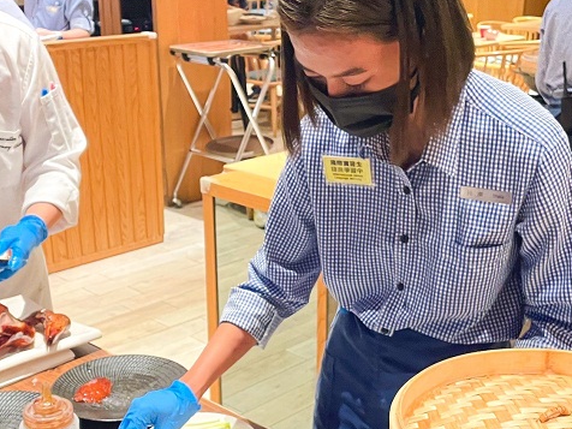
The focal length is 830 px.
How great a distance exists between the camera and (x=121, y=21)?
5.84 metres

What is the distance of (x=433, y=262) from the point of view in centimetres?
122

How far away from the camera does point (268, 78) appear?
5.51m

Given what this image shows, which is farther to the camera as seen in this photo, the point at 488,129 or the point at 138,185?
the point at 138,185

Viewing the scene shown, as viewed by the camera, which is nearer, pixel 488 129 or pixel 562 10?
pixel 488 129

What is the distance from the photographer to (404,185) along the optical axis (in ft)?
4.00

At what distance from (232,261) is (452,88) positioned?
1909 mm

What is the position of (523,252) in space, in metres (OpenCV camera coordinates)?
(0.34, 0.06, 1.21)

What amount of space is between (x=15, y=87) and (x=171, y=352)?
184 cm

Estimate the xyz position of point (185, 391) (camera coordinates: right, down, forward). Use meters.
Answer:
(-0.14, 0.25, 1.19)

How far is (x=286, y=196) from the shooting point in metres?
1.36

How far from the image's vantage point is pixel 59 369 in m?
1.58

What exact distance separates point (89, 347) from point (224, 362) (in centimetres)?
47

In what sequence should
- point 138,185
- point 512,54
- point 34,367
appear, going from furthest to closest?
point 512,54
point 138,185
point 34,367

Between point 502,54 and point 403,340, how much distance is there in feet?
14.5

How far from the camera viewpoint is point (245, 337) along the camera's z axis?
1.32 m

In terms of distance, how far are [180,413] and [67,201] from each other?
85 cm

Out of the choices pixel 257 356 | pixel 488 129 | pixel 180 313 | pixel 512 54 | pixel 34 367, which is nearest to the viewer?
pixel 488 129

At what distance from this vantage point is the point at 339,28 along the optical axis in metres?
1.03

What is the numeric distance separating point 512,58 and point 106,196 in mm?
3257

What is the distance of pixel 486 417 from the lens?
32.7 inches

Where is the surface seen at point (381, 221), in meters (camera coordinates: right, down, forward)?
(0.14, 0.01, 1.26)

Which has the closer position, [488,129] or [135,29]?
[488,129]
